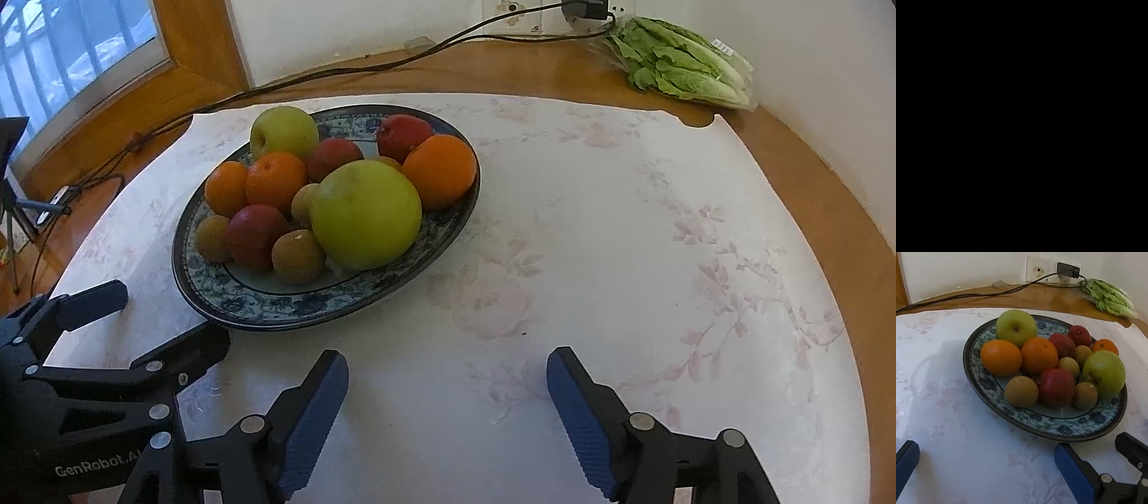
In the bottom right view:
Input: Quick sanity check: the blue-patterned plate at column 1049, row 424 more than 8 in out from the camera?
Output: No.
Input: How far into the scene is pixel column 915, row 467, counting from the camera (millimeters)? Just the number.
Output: 84
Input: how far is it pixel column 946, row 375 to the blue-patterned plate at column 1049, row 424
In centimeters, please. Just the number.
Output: 10.4
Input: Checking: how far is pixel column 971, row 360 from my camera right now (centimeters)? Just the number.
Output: 14.5
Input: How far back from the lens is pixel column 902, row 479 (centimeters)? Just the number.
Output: 6.0
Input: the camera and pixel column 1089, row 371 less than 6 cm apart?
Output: No.
